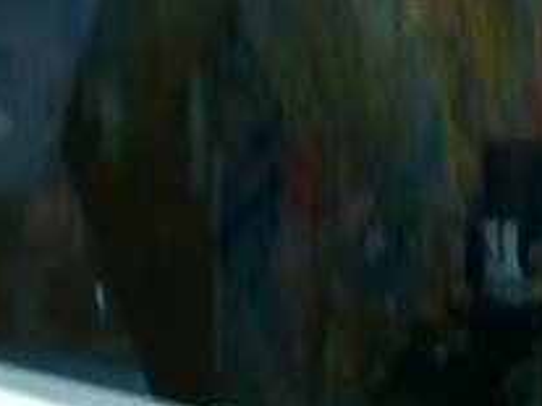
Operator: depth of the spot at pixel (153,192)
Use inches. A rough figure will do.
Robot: 29
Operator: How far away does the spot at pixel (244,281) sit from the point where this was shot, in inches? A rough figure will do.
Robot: 29
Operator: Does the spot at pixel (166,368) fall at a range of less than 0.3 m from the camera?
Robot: No.
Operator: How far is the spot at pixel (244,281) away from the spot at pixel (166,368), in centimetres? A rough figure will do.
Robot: 11
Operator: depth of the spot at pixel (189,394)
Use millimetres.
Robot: 741
